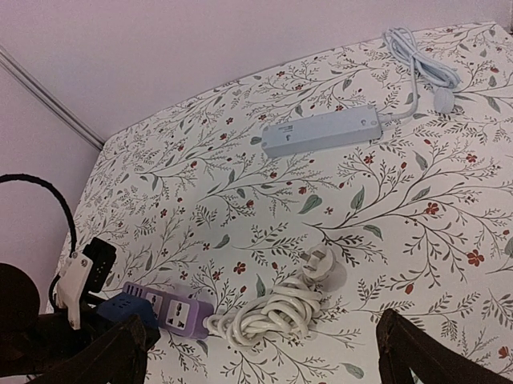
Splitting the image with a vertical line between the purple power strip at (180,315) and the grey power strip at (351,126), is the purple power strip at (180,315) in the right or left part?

left

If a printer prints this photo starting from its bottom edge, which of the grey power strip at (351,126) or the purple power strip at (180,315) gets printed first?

the purple power strip

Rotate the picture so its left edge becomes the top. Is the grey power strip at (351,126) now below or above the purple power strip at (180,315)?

below

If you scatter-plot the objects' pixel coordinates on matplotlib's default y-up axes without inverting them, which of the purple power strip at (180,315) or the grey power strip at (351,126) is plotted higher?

the purple power strip

